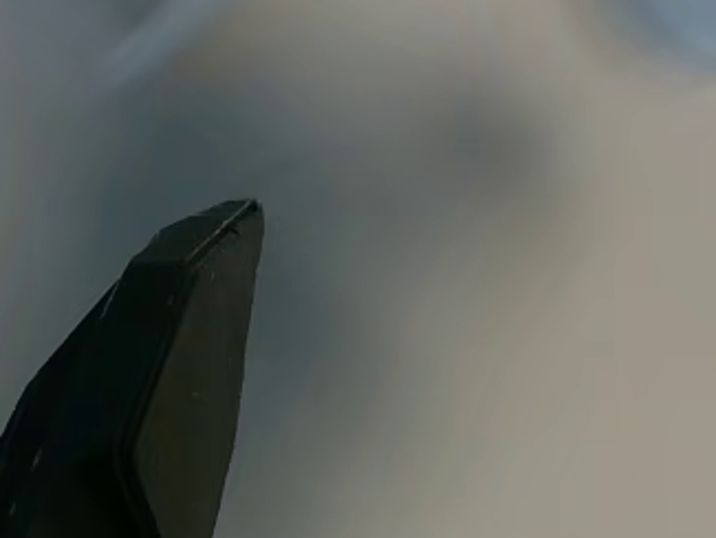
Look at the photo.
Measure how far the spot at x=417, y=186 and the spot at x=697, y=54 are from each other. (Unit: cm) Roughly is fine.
The distance is about 9 centimetres.
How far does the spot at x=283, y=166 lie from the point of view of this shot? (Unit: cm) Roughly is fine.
It's about 21 centimetres away.
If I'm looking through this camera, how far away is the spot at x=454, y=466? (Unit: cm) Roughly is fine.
Its depth is about 21 centimetres.
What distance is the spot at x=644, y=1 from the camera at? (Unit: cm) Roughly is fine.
Looks like 22 centimetres.
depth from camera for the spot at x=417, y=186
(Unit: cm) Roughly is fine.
Approximately 21 centimetres.
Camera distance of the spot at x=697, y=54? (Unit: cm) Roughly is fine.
Depth: 22 centimetres.
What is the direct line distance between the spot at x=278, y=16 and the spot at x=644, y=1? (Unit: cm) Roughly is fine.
Estimated: 10 centimetres.
